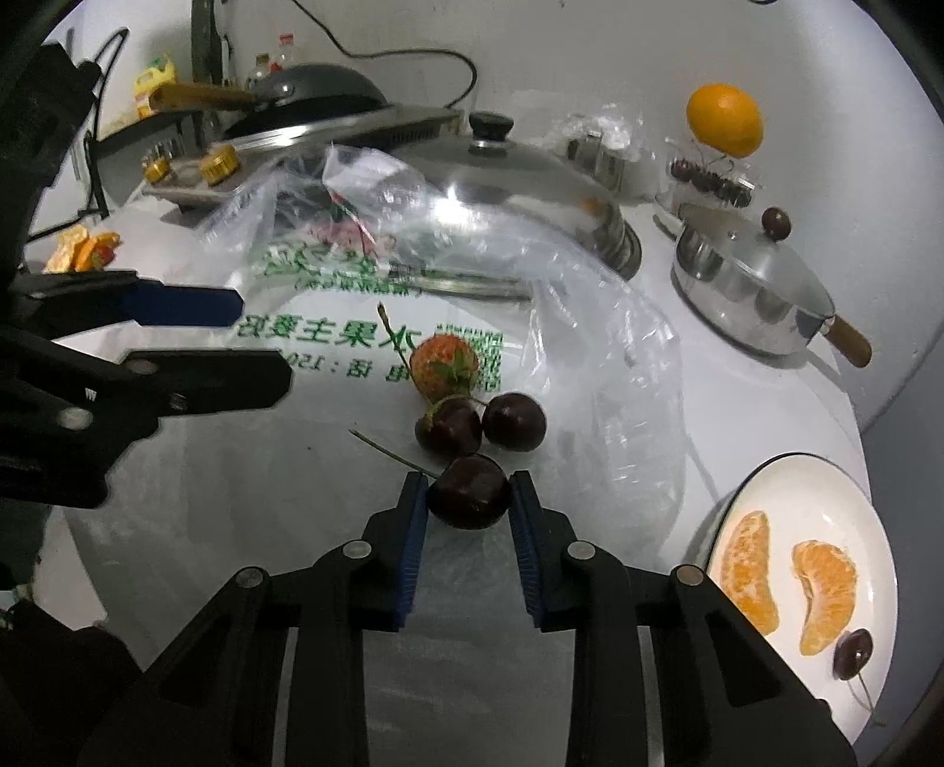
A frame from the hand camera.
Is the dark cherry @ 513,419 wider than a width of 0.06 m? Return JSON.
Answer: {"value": false}
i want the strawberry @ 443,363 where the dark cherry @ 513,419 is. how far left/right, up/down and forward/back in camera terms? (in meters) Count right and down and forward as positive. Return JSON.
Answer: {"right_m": 0.028, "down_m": 0.022, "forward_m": -0.016}
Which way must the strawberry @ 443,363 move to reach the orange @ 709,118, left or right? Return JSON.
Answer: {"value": "right"}
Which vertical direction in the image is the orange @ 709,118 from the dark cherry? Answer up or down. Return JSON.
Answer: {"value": "up"}
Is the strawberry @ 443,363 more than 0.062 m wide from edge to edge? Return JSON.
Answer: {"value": false}
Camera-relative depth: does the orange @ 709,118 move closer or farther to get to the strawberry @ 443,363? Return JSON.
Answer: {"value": "closer"}
